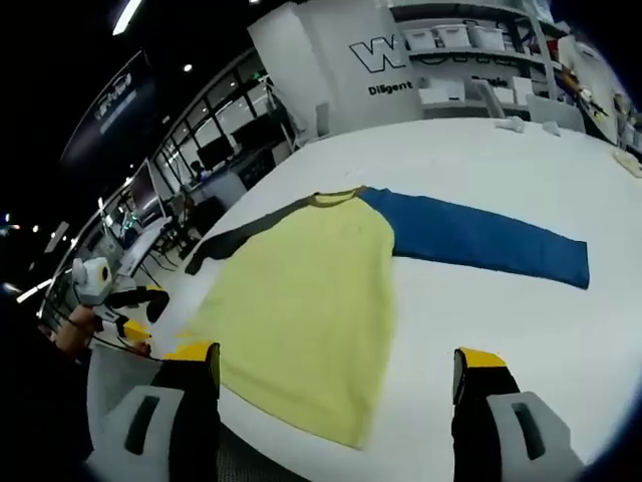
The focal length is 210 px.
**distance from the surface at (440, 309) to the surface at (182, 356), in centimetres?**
Somewhere around 22.6 cm.

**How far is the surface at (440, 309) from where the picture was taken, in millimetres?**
199 mm, roughly.

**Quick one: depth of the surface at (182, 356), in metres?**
0.075 m, roughly.

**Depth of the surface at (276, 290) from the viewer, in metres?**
Estimated at 0.310 m.

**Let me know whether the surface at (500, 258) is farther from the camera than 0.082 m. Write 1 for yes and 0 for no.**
1

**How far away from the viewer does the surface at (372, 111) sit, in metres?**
It's about 2.162 m away.

